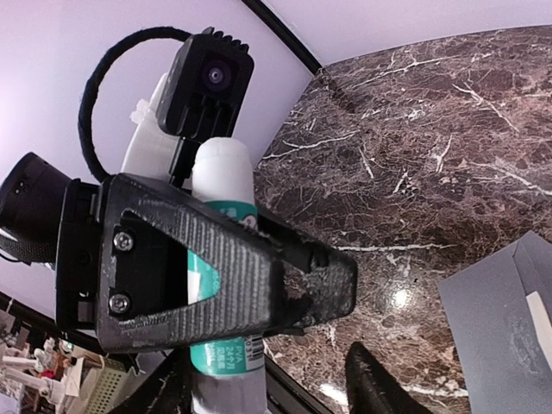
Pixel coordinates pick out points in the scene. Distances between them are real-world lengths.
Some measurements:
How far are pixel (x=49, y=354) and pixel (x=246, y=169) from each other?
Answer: 1.26 m
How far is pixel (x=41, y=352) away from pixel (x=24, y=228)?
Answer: 1.13 m
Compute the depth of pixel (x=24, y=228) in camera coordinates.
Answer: 0.14 m
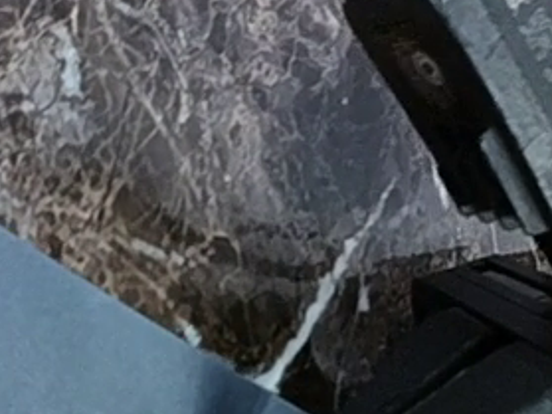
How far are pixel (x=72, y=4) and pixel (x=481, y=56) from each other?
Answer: 0.08 m
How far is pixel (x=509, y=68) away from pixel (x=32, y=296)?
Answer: 0.09 m
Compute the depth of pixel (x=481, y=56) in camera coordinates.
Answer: 0.10 m
